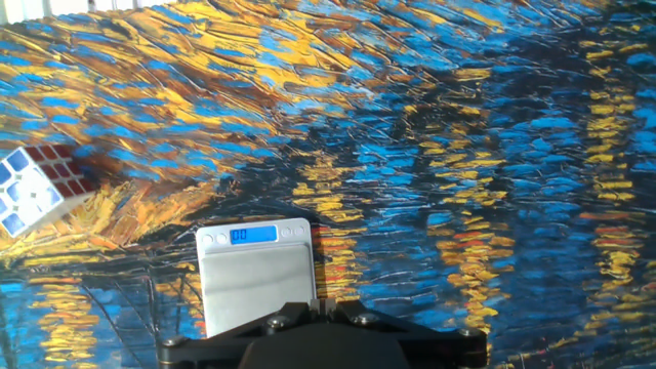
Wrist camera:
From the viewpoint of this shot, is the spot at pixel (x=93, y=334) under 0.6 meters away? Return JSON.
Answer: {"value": true}
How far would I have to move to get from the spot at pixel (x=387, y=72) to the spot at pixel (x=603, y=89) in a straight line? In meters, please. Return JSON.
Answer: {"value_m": 0.200}
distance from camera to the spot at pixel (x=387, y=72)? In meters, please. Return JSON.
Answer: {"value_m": 0.425}
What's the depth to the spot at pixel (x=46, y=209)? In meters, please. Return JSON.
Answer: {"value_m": 0.376}
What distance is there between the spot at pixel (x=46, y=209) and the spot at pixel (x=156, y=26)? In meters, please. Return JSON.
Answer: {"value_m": 0.182}
